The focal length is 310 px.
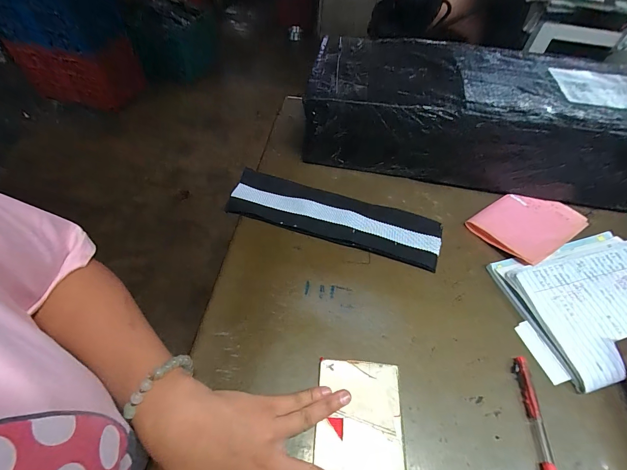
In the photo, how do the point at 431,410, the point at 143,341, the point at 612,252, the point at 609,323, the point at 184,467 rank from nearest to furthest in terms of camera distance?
the point at 184,467 < the point at 143,341 < the point at 431,410 < the point at 609,323 < the point at 612,252

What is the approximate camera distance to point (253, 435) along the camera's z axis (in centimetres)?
23.8

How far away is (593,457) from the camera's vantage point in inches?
10.98

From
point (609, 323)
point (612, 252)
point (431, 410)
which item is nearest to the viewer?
point (431, 410)

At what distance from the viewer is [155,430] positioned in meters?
0.224

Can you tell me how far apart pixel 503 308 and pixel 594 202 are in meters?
0.250

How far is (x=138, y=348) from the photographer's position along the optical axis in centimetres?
26.1

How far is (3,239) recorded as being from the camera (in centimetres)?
23.2

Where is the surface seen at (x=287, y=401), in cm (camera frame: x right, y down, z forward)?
(-2.2, 14.4, 27.1)

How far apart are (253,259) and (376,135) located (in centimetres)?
23.4

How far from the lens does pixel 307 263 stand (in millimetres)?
390

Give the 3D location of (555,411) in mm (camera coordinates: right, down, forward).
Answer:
(232, 168, 300)

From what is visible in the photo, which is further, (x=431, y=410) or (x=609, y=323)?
(x=609, y=323)

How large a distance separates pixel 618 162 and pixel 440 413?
15.55 inches

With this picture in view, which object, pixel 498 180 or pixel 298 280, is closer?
pixel 298 280

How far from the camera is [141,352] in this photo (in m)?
0.259

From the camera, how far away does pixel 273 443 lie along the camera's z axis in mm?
243

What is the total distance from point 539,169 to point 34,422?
557mm

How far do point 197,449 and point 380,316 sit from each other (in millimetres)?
212

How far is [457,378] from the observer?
31.5 cm

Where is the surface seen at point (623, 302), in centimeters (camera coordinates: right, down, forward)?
(34.9, 7.6, 35.3)

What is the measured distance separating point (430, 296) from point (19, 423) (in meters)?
0.354

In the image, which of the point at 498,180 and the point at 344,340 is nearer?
the point at 344,340
